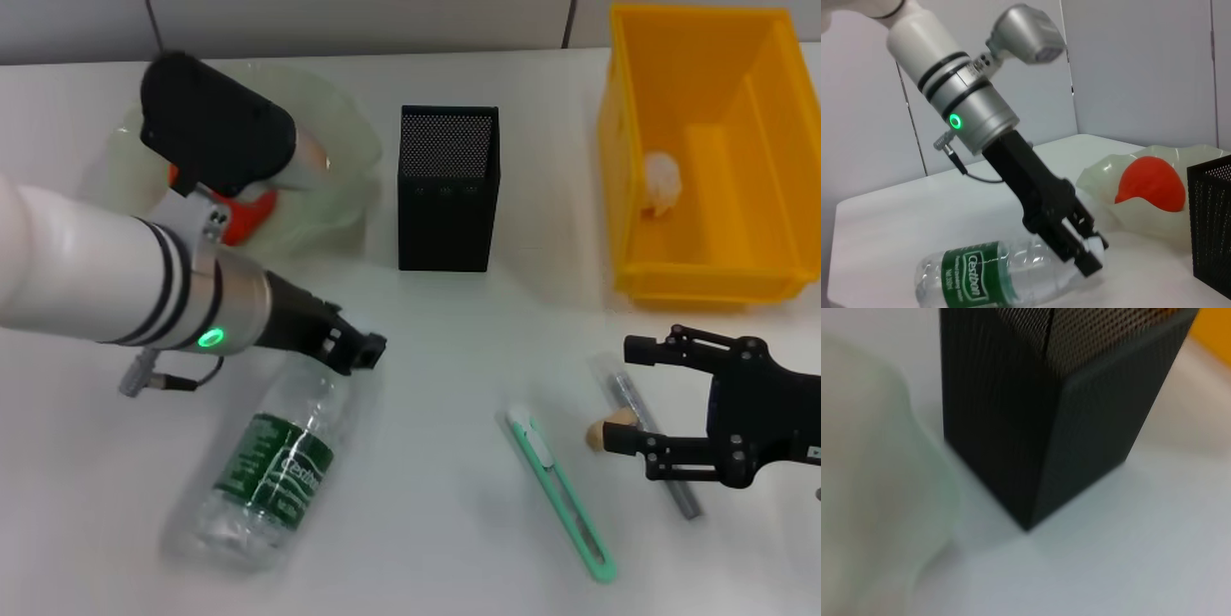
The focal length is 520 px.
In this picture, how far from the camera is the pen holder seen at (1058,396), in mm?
about 177mm
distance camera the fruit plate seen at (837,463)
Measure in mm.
about 257mm
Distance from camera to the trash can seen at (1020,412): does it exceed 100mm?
yep
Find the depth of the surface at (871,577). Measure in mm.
about 220mm
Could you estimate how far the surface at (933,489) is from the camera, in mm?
about 218mm
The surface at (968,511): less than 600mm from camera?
yep
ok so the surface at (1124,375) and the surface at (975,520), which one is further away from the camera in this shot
the surface at (975,520)
